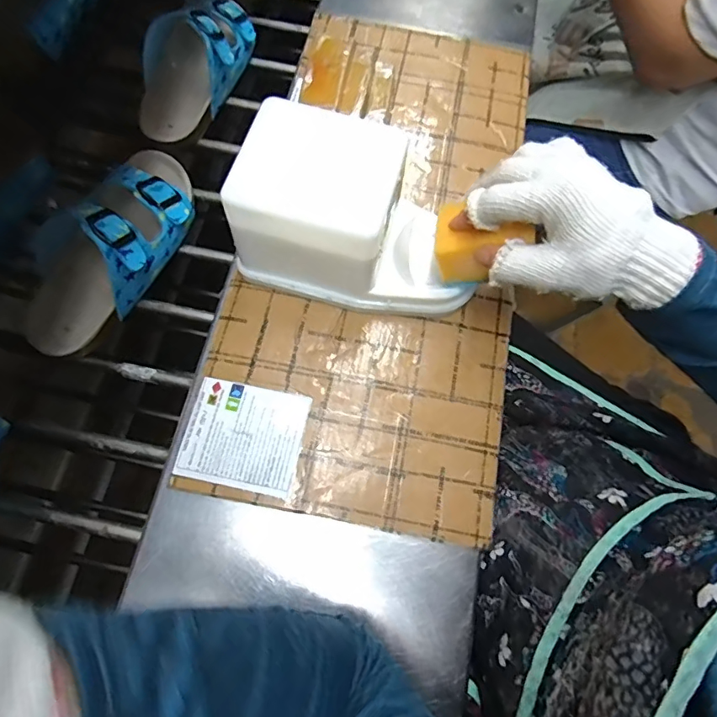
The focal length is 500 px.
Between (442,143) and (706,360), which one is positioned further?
(442,143)

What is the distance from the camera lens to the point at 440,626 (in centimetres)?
33.5

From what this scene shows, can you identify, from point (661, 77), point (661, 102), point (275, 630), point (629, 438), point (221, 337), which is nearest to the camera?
point (275, 630)

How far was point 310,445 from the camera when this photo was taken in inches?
14.39

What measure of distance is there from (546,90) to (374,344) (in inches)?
20.44

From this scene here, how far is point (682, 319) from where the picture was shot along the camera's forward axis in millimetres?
316

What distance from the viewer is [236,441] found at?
0.364m

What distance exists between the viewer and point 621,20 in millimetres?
512

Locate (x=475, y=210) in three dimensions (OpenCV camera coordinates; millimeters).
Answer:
(77, -98, 328)

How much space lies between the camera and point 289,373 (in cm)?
38.5

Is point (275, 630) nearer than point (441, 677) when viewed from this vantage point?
Yes

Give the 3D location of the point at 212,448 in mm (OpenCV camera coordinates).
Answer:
(-107, 66, 362)

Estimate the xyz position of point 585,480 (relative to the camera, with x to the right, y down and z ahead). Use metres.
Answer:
(0.183, 0.098, 0.401)

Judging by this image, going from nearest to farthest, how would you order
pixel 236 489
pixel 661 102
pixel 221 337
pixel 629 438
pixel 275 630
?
pixel 275 630 → pixel 236 489 → pixel 221 337 → pixel 629 438 → pixel 661 102

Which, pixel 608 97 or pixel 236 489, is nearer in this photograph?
pixel 236 489

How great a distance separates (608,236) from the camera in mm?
297

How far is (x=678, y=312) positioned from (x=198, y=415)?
0.335 metres

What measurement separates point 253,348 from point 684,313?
0.299 metres

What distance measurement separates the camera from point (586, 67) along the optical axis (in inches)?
25.57

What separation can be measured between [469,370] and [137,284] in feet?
0.967

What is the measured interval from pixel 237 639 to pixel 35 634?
0.086m

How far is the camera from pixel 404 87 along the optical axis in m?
0.502

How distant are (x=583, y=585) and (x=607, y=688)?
0.146m
